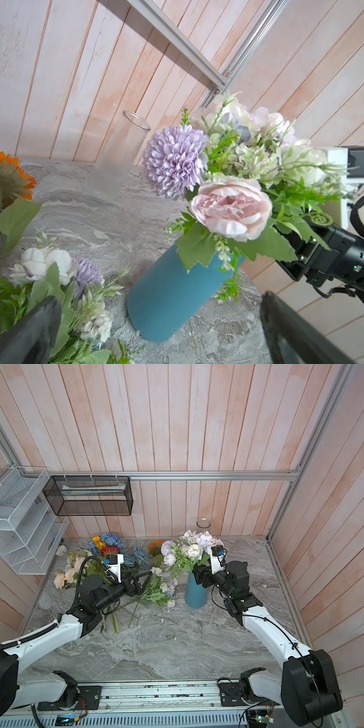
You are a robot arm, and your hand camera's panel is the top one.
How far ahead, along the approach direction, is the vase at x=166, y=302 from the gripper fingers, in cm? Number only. 13.0
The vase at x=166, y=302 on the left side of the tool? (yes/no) no
